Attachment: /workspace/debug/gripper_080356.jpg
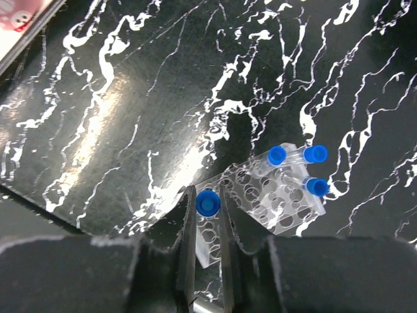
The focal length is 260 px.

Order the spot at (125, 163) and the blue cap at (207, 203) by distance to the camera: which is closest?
the blue cap at (207, 203)
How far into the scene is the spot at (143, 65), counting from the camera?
26.9cm
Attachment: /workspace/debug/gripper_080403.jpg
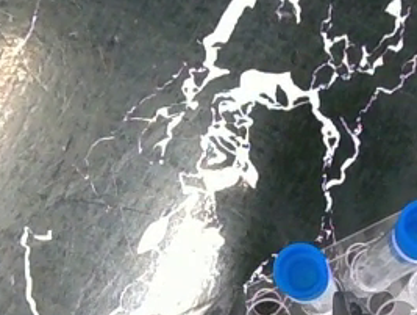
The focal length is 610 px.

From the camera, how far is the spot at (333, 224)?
22.4cm
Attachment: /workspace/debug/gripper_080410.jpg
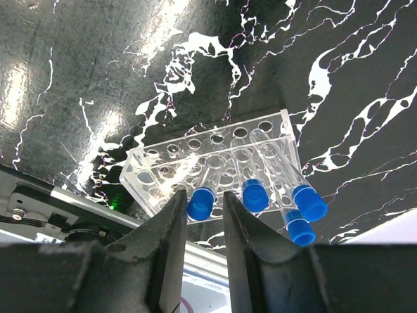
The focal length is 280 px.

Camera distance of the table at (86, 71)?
19.1cm
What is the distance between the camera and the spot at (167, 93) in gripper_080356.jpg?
27.1cm
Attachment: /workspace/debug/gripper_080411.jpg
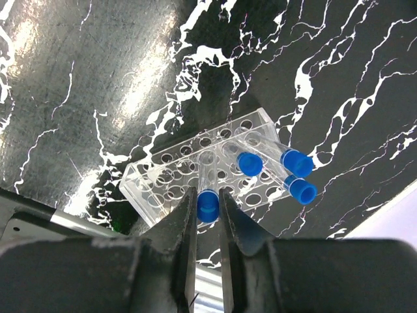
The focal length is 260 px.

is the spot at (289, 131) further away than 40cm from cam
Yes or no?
no
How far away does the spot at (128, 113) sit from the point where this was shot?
21.1cm
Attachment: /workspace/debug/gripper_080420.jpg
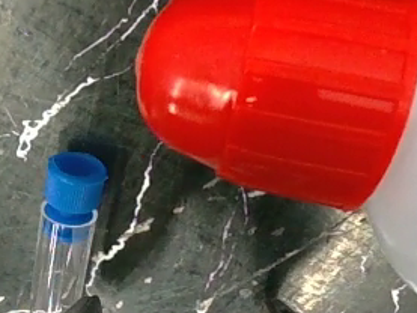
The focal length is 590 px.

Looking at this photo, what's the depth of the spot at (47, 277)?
14.4cm
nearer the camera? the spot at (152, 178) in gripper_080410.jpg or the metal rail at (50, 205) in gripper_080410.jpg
the spot at (152, 178) in gripper_080410.jpg
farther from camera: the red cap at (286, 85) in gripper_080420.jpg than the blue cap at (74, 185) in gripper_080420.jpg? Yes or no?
no
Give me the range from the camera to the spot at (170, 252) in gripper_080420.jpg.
14.6cm
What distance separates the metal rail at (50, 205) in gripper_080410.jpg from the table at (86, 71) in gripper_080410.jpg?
17.0cm
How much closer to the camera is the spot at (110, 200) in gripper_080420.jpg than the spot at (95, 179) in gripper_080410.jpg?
12.8cm
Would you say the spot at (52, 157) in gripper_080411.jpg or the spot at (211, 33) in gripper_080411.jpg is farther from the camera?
the spot at (52, 157) in gripper_080411.jpg
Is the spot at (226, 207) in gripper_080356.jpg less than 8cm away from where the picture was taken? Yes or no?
no
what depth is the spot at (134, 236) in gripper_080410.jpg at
8.4cm
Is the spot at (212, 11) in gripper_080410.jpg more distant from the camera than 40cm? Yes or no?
no
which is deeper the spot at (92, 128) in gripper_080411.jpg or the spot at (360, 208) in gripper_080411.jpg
the spot at (360, 208) in gripper_080411.jpg
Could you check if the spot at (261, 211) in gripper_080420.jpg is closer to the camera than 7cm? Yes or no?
no
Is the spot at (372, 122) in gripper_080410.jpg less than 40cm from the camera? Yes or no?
yes
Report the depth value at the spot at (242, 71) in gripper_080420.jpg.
8.1cm
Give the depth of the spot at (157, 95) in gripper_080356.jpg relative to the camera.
27.2cm
